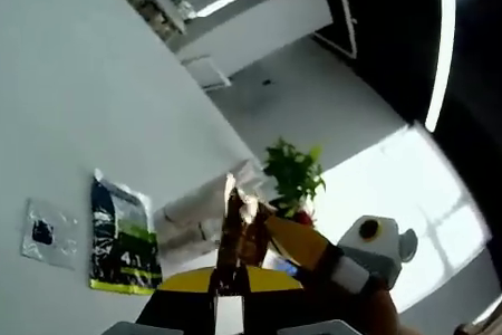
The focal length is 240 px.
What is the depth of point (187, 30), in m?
2.57
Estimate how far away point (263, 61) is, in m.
3.35
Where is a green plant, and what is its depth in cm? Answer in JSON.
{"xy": [295, 170], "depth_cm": 107.2}
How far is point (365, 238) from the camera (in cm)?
20.3
